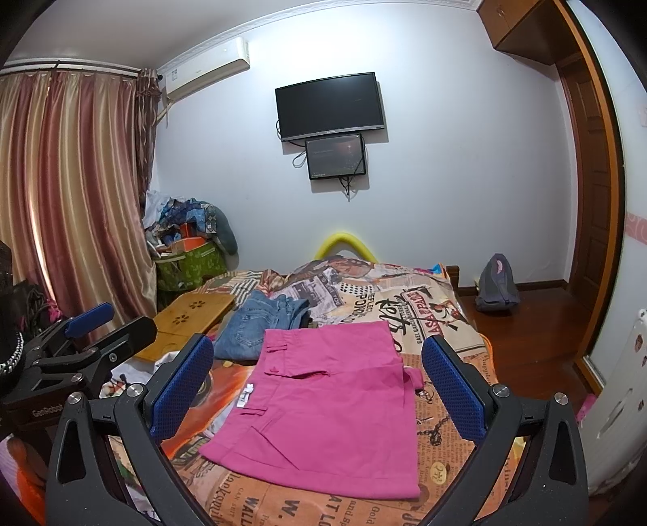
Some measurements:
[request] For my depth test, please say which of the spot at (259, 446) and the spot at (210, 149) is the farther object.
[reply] the spot at (210, 149)
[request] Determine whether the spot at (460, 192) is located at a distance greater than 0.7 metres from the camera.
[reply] yes
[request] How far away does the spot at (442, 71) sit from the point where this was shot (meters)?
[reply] about 1.20 metres
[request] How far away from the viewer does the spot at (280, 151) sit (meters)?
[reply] about 1.70 metres
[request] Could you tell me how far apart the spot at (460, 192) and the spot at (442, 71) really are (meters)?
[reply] about 0.93 metres
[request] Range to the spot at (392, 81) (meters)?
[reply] about 1.33 metres
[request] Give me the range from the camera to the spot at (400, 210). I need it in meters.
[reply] about 1.65 metres
